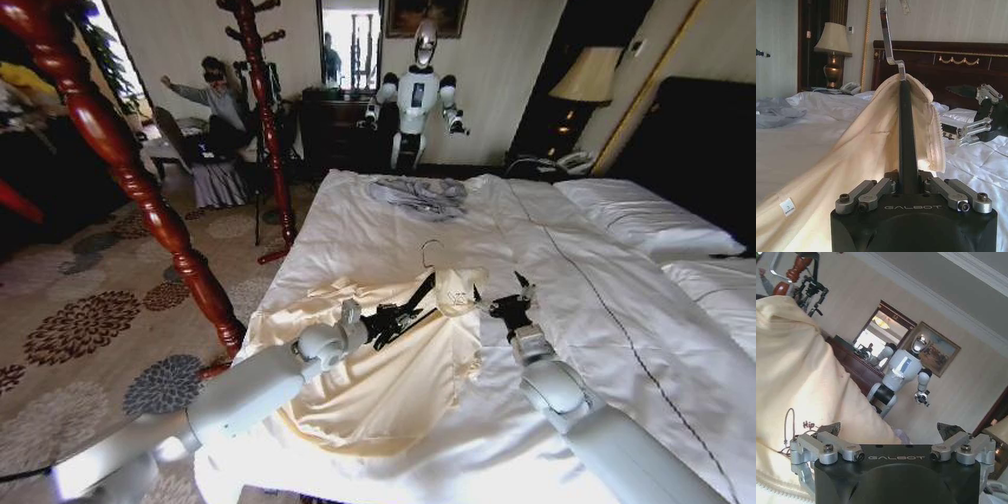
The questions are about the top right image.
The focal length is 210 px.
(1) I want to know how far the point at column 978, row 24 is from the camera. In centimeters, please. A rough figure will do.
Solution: Approximately 158 centimeters
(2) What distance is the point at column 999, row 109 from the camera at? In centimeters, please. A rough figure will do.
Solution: Approximately 32 centimeters
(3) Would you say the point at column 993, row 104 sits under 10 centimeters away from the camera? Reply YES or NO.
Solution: NO
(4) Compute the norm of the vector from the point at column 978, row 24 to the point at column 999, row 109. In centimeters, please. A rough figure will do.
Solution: Approximately 159 centimeters
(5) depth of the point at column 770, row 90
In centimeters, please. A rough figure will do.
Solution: Approximately 329 centimeters
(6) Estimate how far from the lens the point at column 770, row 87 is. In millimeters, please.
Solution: Approximately 3290 millimeters
